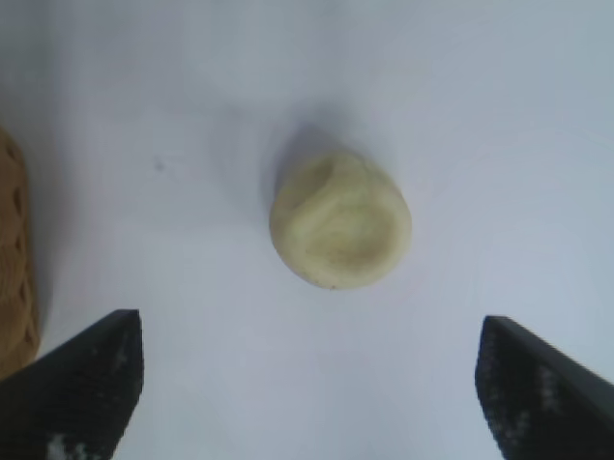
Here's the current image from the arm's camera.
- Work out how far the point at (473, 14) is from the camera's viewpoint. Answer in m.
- 0.205 meters
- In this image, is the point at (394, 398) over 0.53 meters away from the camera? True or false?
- false
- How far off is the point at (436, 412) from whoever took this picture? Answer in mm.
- 220 millimeters
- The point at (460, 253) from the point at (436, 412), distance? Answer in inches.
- 2.8 inches
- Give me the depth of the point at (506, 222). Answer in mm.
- 210 millimeters
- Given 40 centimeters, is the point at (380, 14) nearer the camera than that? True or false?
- true
